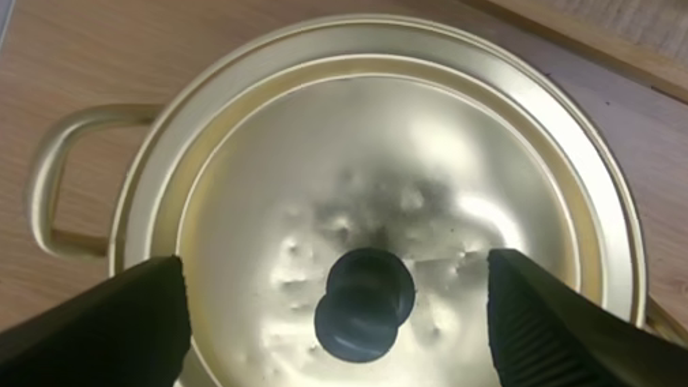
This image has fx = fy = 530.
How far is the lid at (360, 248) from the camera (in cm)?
16.7
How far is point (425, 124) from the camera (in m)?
0.16
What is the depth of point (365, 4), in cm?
22.9
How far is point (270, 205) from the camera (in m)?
0.17
